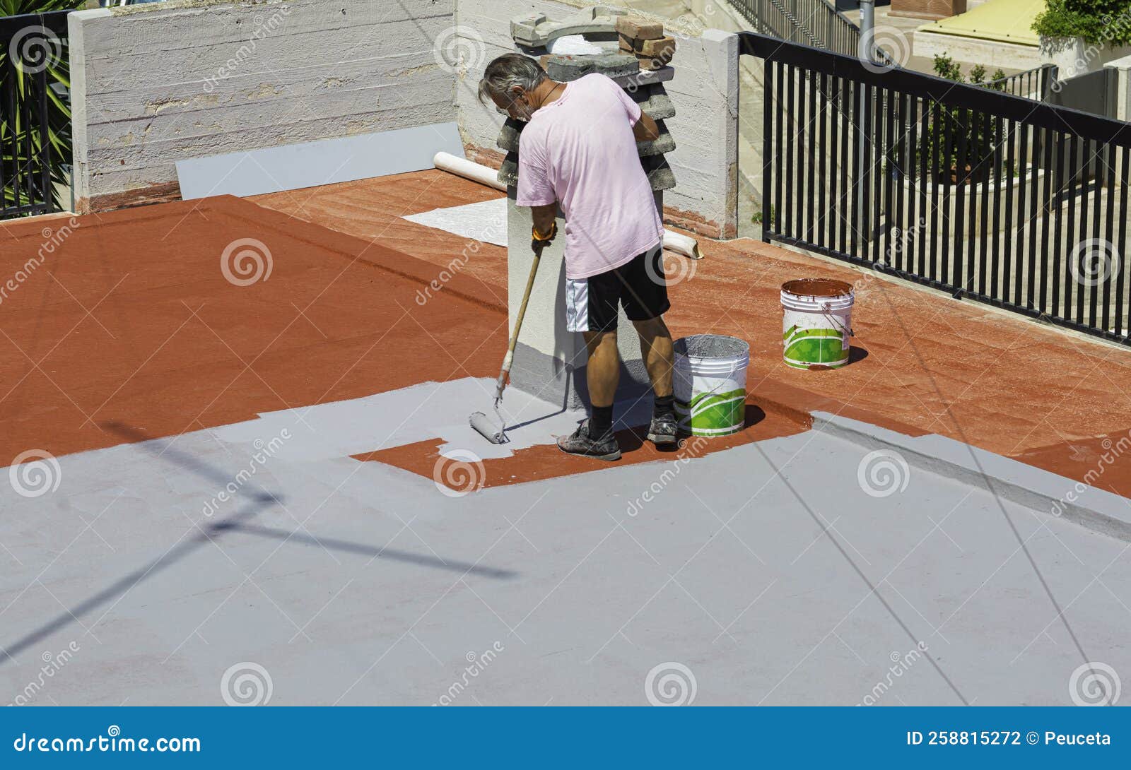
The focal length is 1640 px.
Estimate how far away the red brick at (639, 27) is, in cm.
914.8
